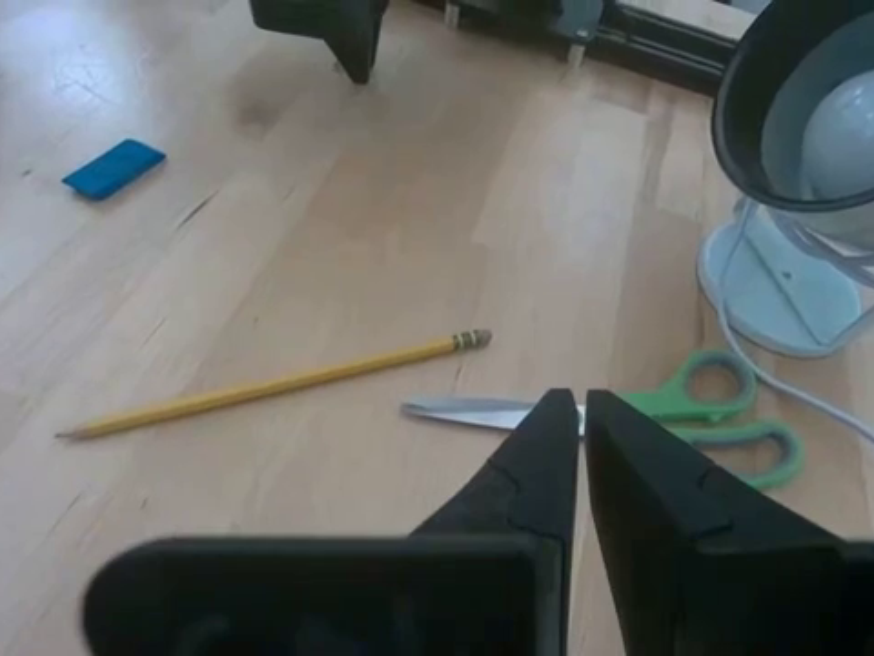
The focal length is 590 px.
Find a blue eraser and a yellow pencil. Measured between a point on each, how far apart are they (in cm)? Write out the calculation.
Blue eraser: pixel (132, 157), depth: about 32.5 cm
Yellow pencil: pixel (470, 339), depth: about 29.9 cm
Gap in the image plane: about 21.5 cm
Depth gap = 32.5 - 29.9 = 2.6 cm
Total distance = sqrt(gap in the image plane^2 + depth gap^2) = sqrt(21.5^2 + 2.6^2) = 21.7 cm
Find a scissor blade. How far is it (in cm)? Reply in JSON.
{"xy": [490, 412], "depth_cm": 27.9}
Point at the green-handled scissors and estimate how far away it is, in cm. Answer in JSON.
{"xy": [669, 403], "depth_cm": 29.6}
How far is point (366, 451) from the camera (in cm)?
25.8
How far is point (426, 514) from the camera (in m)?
0.062
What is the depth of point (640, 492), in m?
0.070
